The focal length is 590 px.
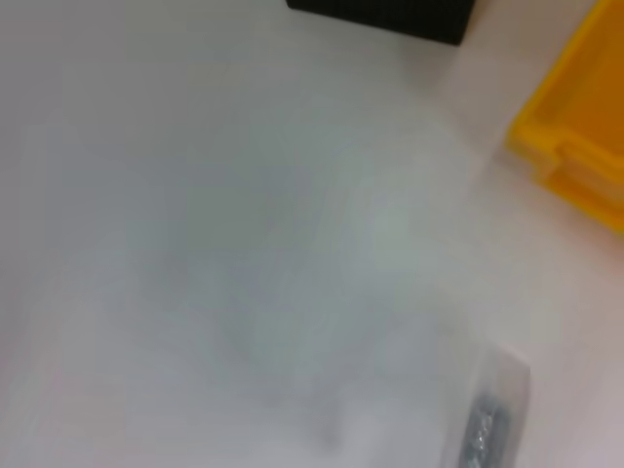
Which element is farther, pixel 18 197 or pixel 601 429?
pixel 18 197

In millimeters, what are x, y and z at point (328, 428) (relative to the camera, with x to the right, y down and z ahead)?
(4, 73, 225)

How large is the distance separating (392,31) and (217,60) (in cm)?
7.1

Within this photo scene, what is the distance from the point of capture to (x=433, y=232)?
0.745 feet

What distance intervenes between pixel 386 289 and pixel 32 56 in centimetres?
17.8

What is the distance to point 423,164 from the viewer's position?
23.0 centimetres

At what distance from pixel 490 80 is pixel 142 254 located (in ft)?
0.504

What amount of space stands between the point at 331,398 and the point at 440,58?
0.139 metres

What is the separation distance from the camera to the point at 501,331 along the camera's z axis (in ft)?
0.725

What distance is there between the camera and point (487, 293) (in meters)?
0.223

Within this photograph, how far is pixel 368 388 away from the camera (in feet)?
0.736

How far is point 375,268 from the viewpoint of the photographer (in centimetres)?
22.8

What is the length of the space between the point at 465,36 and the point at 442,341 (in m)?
0.119

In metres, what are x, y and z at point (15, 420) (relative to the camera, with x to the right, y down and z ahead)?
(-0.121, 0.074, 0.238)

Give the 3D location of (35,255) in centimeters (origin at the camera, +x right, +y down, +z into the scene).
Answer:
(-11.6, 0.8, 24.4)

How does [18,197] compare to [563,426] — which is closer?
[563,426]

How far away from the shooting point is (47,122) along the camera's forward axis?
249mm

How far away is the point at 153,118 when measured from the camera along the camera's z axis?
24.4cm

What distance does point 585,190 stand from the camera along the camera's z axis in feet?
0.653

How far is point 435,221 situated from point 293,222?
2.17 inches
